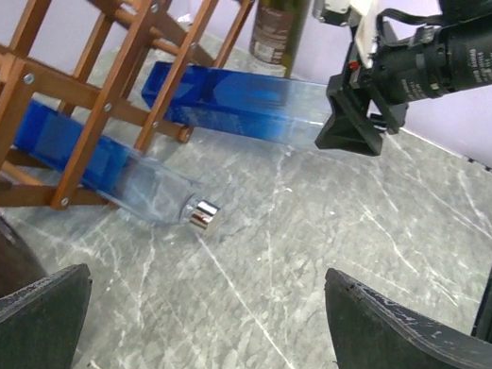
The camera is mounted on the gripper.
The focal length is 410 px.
- Sideways move to line up with the brown wooden lattice wine rack at pixel (x=15, y=69), please. (in millimeters)
- 146 mm left
